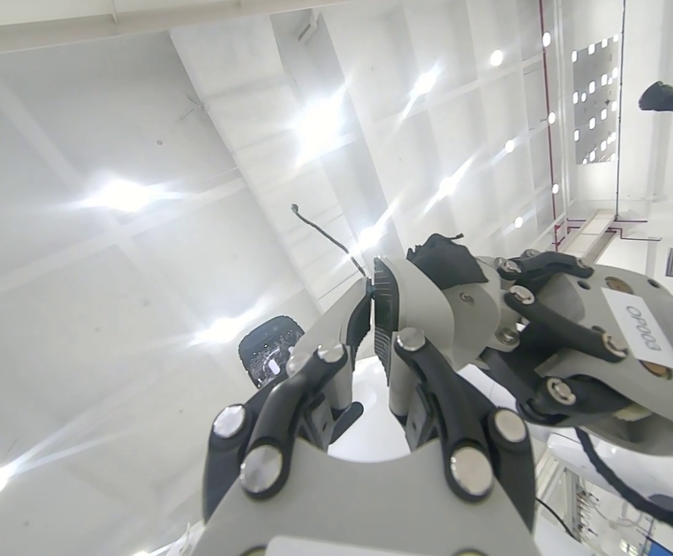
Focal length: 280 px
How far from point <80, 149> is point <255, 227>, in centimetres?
117 centimetres.
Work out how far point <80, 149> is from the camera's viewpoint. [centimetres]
202 centimetres.
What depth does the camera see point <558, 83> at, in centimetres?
402 centimetres.
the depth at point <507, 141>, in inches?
151 inches.
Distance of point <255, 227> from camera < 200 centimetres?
No.
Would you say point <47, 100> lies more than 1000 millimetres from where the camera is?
Yes.
